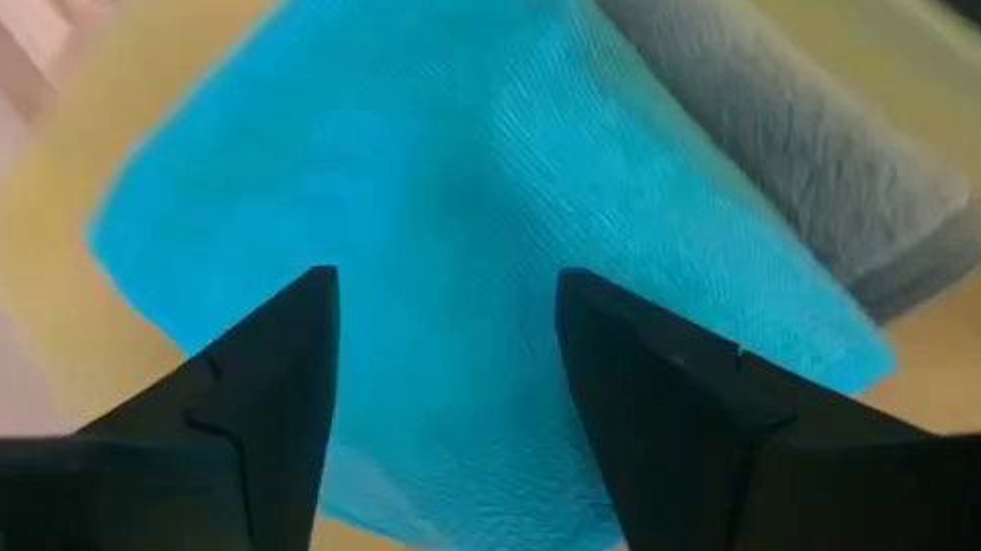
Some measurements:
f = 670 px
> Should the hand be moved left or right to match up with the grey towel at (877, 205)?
That's right.
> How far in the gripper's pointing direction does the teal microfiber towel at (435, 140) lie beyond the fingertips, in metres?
0.050 metres from the fingertips.
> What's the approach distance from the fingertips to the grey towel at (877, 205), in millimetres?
19 millimetres forward.
